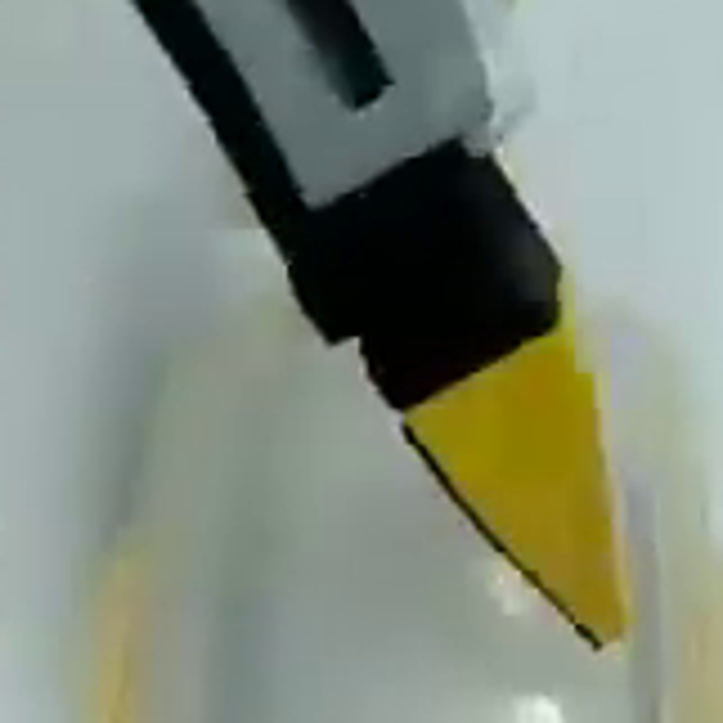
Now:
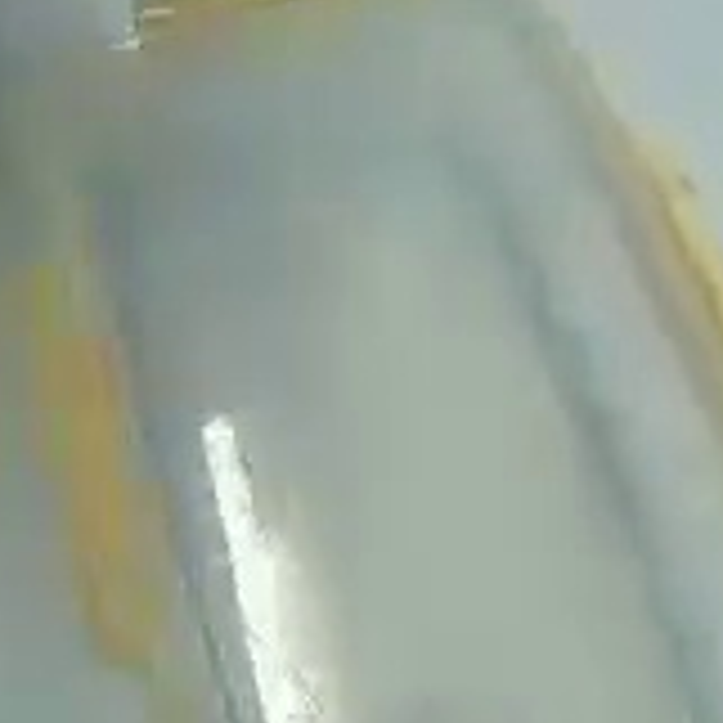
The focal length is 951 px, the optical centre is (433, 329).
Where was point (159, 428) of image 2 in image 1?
hidden
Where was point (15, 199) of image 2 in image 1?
hidden
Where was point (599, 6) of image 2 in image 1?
out of view
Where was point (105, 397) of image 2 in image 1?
hidden
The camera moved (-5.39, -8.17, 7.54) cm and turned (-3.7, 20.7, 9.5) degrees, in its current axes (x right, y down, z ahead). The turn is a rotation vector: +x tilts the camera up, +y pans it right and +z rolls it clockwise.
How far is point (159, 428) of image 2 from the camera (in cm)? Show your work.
Match in image 1: hidden, so can't triangulate
Depth ≈ 20.8 cm
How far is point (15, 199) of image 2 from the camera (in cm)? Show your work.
Match in image 1: hidden, so can't triangulate
Depth ≈ 23.2 cm
